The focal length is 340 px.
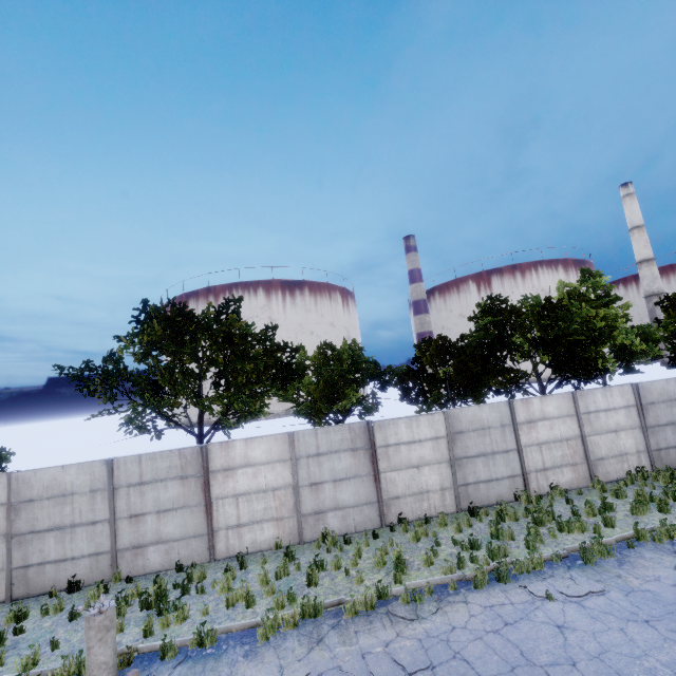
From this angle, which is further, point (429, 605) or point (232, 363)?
point (232, 363)

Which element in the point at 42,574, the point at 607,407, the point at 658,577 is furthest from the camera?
the point at 607,407

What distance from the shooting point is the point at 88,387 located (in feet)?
40.7

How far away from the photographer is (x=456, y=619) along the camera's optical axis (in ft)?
23.3

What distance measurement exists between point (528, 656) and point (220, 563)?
28.9 ft

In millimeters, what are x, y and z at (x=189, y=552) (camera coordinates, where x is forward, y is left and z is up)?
(10945, 4806, -6961)

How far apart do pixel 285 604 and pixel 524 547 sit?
6708mm

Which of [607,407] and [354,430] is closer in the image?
[354,430]

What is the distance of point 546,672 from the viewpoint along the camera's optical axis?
565cm

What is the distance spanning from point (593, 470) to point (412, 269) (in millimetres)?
69715

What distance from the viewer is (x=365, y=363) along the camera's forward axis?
20.9 m

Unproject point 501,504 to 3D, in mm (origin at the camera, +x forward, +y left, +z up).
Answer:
(12742, -6152, -6272)

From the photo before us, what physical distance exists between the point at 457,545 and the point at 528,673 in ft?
14.7

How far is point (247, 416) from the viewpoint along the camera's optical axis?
1355cm

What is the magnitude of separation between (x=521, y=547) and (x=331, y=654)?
612 cm

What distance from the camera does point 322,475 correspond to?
11953 millimetres

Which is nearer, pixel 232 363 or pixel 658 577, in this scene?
pixel 658 577

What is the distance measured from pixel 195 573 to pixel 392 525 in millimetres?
6412

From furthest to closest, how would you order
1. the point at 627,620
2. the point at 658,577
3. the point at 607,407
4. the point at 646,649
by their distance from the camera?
the point at 607,407 → the point at 658,577 → the point at 627,620 → the point at 646,649

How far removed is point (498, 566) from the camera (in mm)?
8703

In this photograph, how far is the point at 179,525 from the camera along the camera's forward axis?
11.0 m

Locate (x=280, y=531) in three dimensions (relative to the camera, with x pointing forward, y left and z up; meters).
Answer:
(11.46, 1.95, -6.57)

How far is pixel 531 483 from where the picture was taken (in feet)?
42.8
